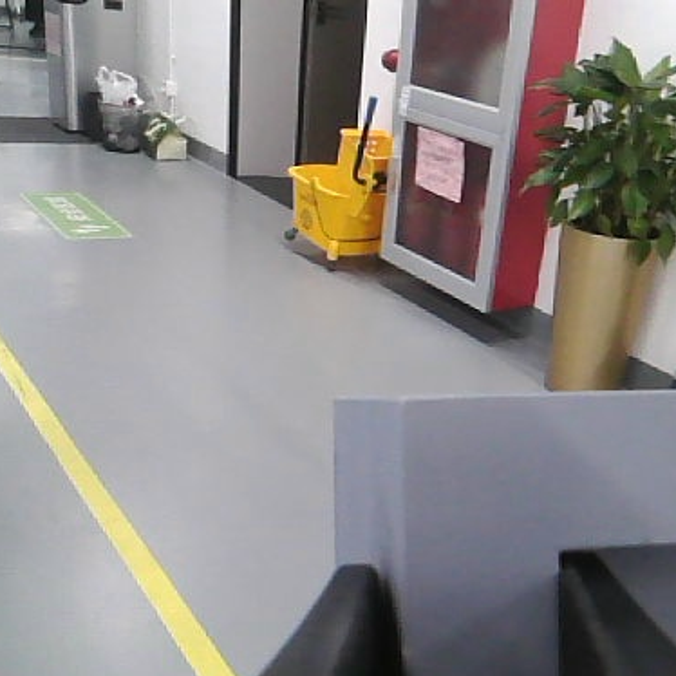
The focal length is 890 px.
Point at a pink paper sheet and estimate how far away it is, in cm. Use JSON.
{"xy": [441, 165], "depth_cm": 322.7}
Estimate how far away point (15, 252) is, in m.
3.40
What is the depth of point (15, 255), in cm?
337.2
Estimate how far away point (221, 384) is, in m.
2.59
